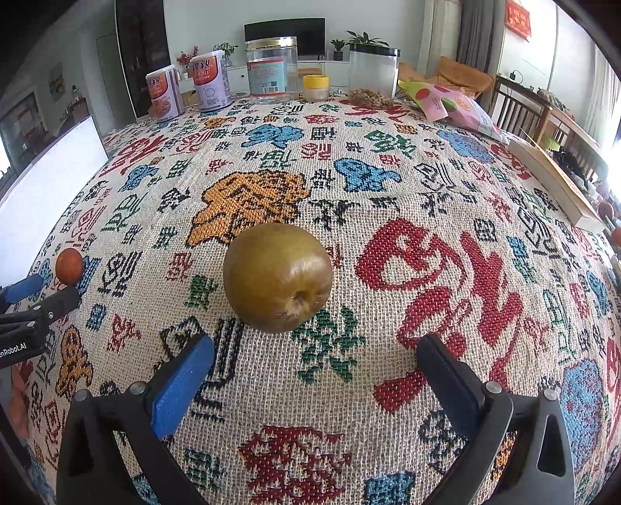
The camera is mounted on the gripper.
Relative to the brown-green pear-like fruit at <278, 278>, the snack bag at <450, 105> in camera depth is farther.
In the photo, the snack bag at <450, 105> appears, relative to the brown-green pear-like fruit at <278, 278>, more to the right.
Looking at the image, the snack bag at <450, 105> is positioned relative to the brown-green pear-like fruit at <278, 278> in this vertical direction: up.
